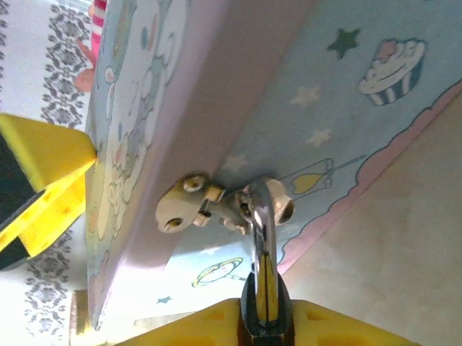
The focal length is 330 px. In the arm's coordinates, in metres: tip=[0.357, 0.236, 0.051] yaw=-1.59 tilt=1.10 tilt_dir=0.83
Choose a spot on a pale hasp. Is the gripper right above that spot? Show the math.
Pale hasp: at (193, 203)
Where the gripper would land: (358, 304)
Offset right in the picture ~ 0.000 m
Offset up in the picture ~ 0.031 m
Picture right, in the arm's axes = (cos(yaw), sin(yaw)) = (cos(-1.59), sin(-1.59)) = (-0.019, -1.000)
Picture up, in the arm's axes = (-sin(yaw), cos(yaw)) = (1.000, -0.019)
Move = offset right * picture right + offset up * picture up = 0.000 * (-0.019, -1.000) + 0.031 * (1.000, -0.019) = (0.031, -0.001) m
Target = tip + move = (0.357, 0.236) + (0.031, -0.001) = (0.388, 0.235) m
Length of the move = sqrt(0.031**2 + (-0.001)**2) = 0.031 m
Lined up (within 0.02 m)? 0.031 >= 0.02, so no
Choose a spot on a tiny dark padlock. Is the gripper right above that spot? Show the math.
Tiny dark padlock: at (265, 343)
Where the gripper would land: (358, 304)
Offset right in the picture ~ 0.020 m (measured in the arm's xy plane; from this camera angle, the point appears left of the landing spot)
Offset up in the picture ~ -0.001 m
Picture right, in the arm's axes = (cos(yaw), sin(yaw)) = (cos(-1.59), sin(-1.59)) = (-0.019, -1.000)
Picture up, in the arm's axes = (-sin(yaw), cos(yaw)) = (1.000, -0.019)
Move = offset right * picture right + offset up * picture up = 0.020 * (-0.019, -1.000) + (-0.001) * (1.000, -0.019) = (-0.001, -0.020) m
Target = tip + move = (0.357, 0.236) + (-0.001, -0.020) = (0.356, 0.216) m
Length of the move = sqrt((-0.001)**2 + (-0.020)**2) = 0.02002 m
Lined up (within 0.02 m)? 0.02002 >= 0.02, so no
